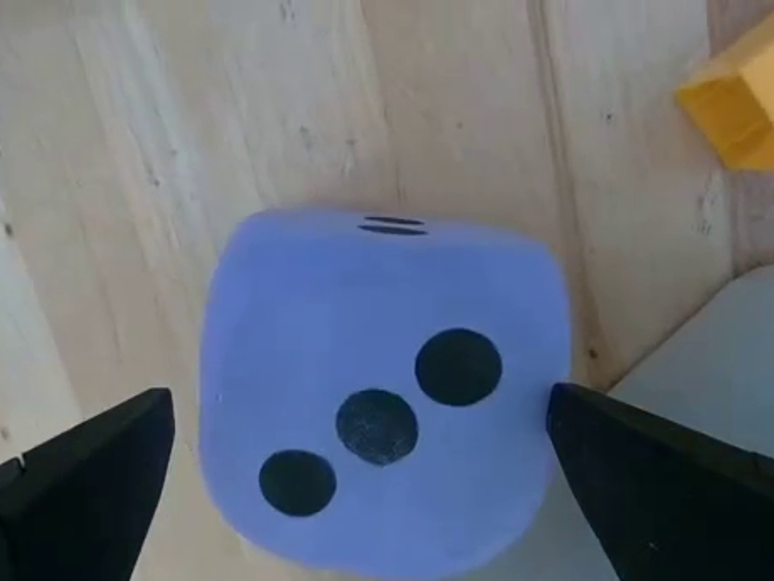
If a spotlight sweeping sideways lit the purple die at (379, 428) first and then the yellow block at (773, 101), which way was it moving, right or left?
right
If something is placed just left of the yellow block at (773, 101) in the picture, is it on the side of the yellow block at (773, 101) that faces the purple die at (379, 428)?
yes
